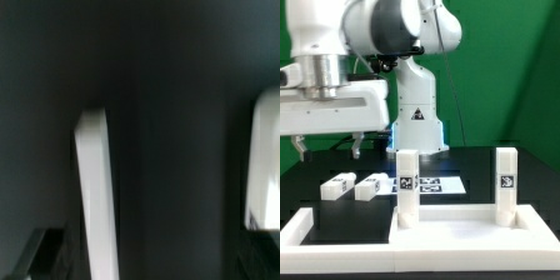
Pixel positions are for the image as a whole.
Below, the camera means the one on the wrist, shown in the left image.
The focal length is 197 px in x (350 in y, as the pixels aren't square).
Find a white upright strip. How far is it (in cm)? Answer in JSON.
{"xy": [94, 188], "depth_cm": 18.6}
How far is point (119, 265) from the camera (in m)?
0.21
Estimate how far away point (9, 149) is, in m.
0.19
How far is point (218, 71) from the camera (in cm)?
18.5
